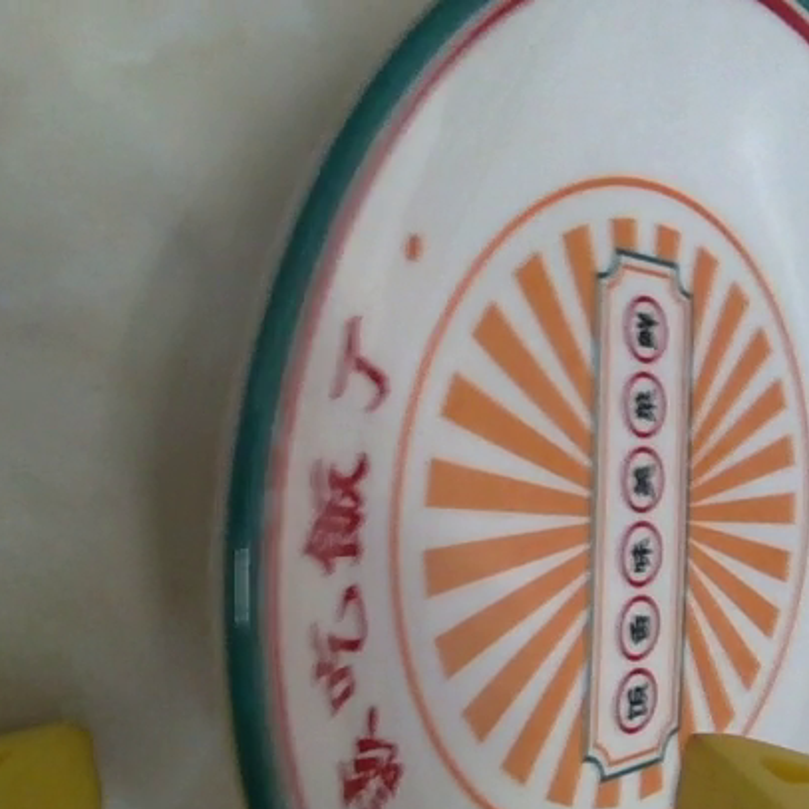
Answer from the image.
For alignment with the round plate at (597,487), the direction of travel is right.
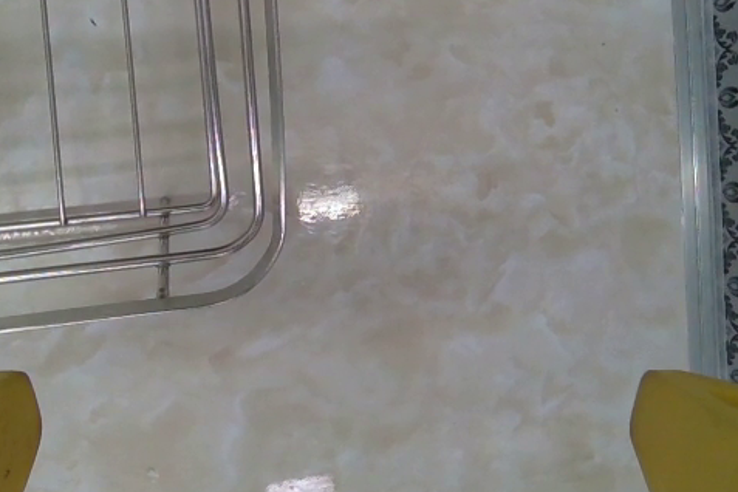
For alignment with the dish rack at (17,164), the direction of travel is left.
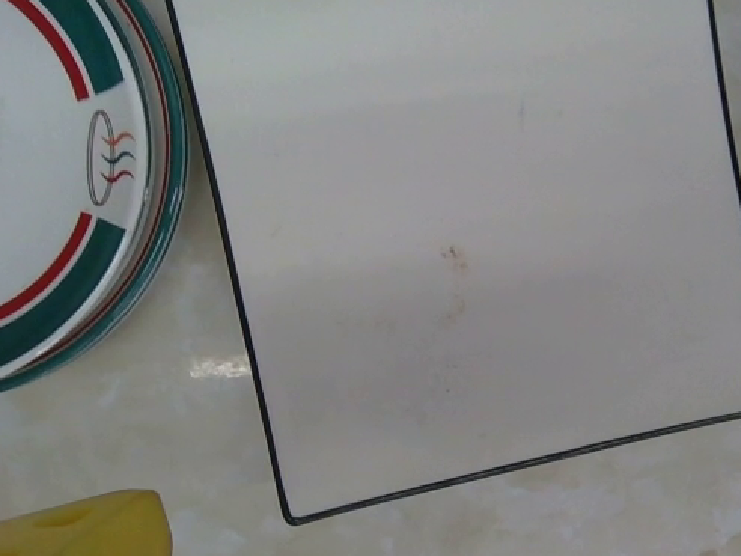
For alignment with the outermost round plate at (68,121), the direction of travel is left.
